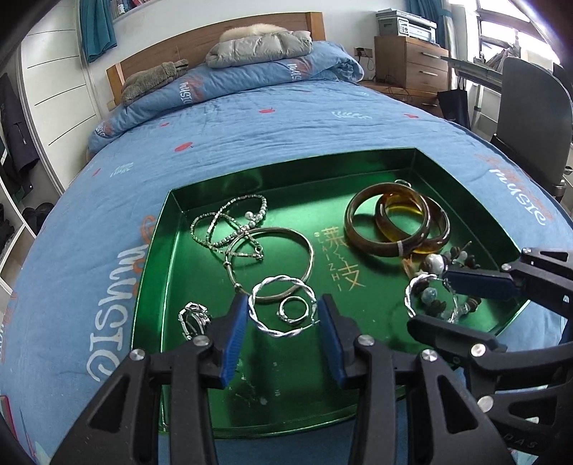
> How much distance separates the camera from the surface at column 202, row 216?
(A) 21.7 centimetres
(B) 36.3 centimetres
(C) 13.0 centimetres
A
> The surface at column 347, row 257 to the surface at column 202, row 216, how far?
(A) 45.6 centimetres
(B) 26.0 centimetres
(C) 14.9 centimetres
C
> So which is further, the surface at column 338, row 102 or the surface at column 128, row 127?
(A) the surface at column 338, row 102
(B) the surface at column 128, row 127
B
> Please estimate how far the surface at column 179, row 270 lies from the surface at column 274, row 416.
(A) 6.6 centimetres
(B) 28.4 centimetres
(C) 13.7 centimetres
C
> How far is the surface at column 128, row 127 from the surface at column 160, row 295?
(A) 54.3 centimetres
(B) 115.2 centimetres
B
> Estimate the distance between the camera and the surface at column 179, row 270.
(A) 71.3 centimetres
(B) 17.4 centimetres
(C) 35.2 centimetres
B
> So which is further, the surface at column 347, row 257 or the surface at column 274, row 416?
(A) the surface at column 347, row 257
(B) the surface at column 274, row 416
A
